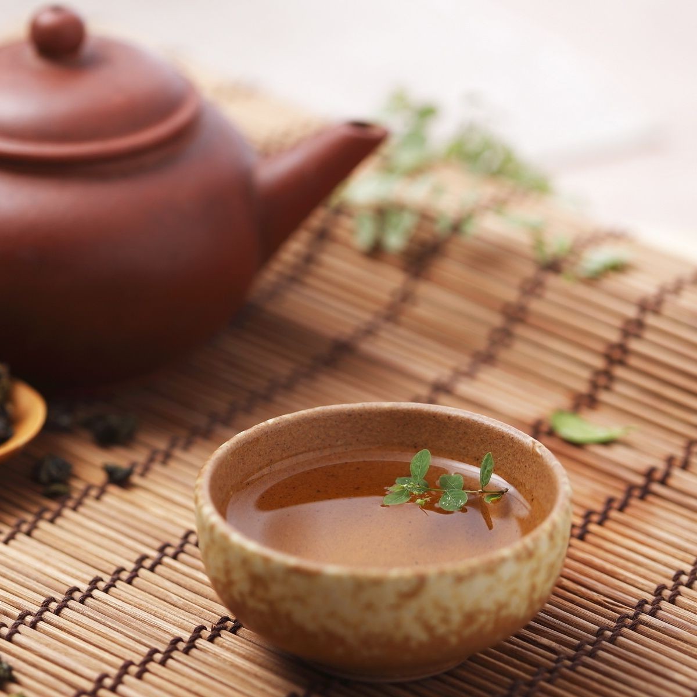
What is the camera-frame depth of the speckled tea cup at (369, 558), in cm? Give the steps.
Edge pixels: (195, 530), (570, 530)
Actual span parallel to the image plane ≈ 6.8 cm
Span in pixels = 570 - 195 = 375 px
Focal length ≈ 3380 px
Distance from the camera = focal length · actual span / span in pixels = 3380 · 6.8 / 375 = 61.3 cm
